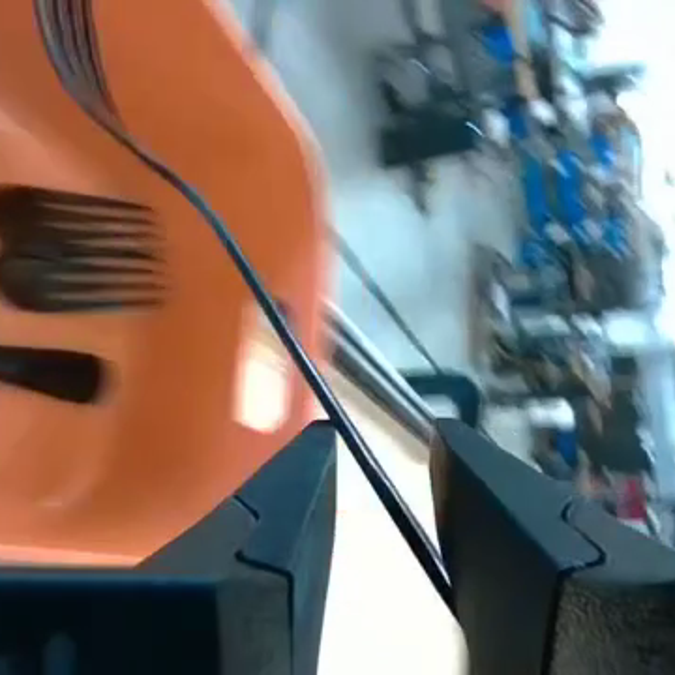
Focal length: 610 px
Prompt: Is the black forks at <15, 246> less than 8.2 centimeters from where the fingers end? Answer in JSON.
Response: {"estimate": false}

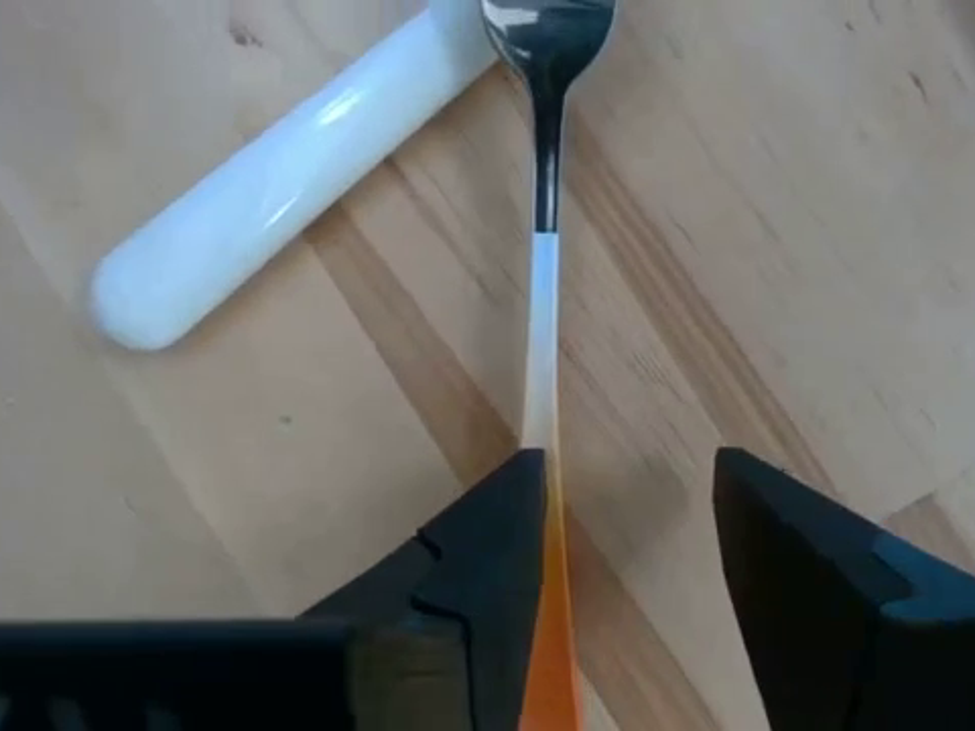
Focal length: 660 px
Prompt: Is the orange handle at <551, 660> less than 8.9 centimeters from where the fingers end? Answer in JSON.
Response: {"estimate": true}

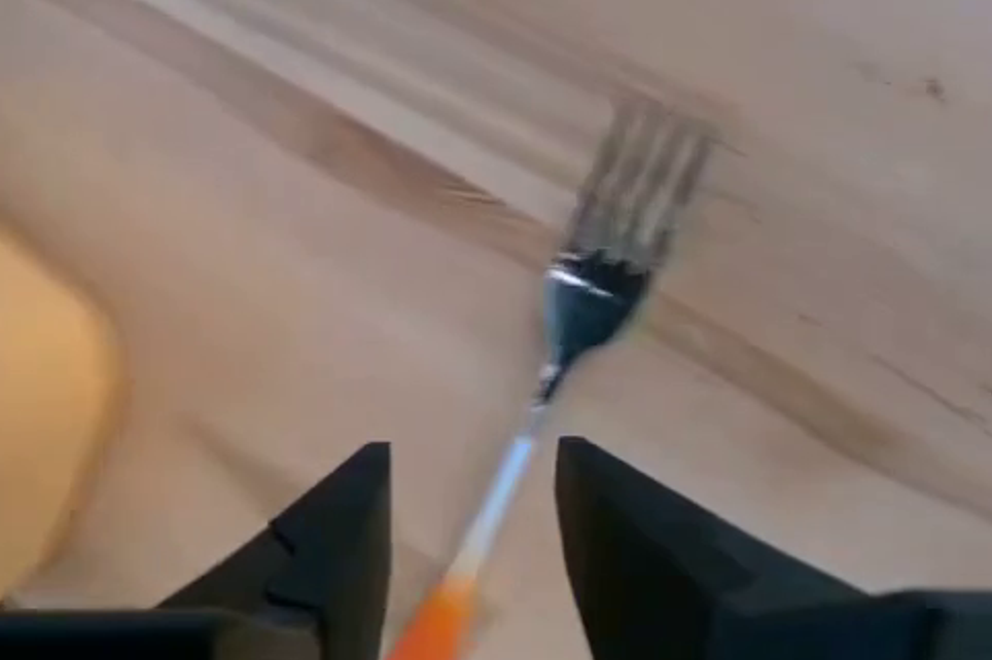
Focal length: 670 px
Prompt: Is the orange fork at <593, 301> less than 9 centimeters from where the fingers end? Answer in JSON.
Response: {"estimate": true}

